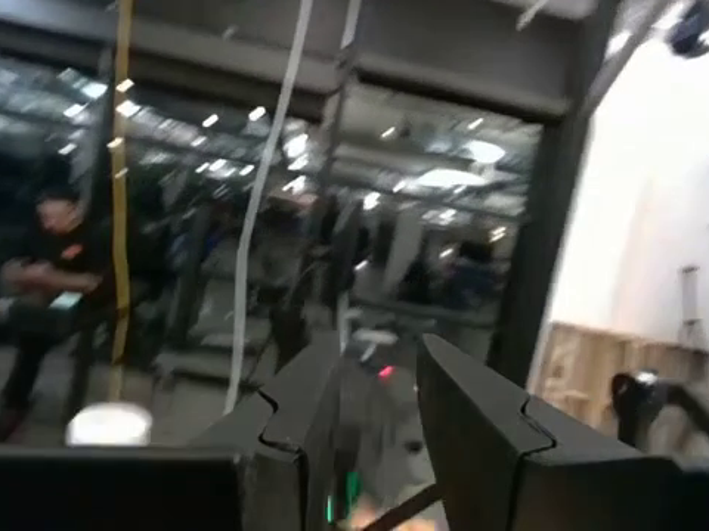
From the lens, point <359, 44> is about 3.3m away.
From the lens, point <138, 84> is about 3.2m away.
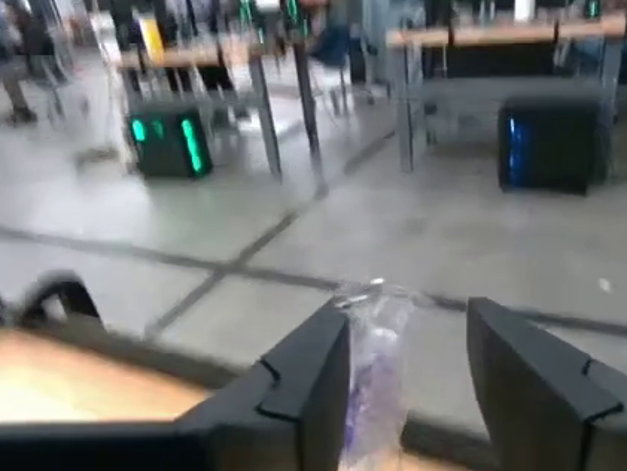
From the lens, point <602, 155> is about 2.4m away.
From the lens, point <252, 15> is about 3.5m away.
